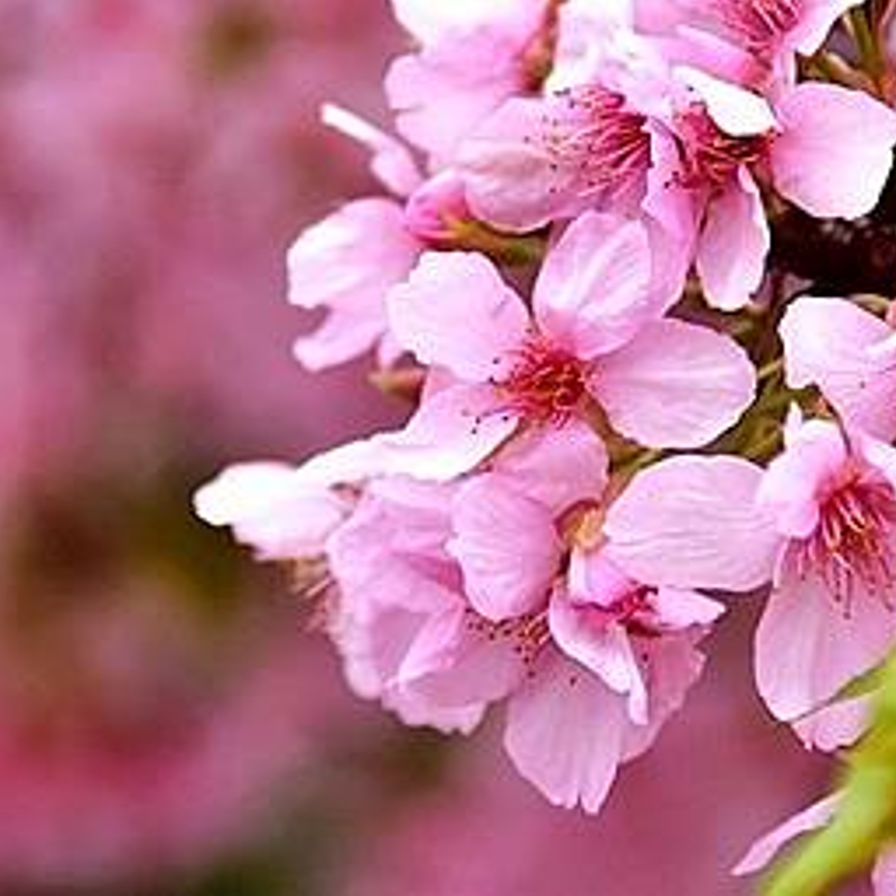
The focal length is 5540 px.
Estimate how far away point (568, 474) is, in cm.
59.0
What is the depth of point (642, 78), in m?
0.579
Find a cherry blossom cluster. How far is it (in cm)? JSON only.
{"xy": [673, 285], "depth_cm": 58.6}
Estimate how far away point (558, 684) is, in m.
0.597
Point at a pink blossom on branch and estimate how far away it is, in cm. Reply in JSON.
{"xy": [558, 355], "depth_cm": 58.4}
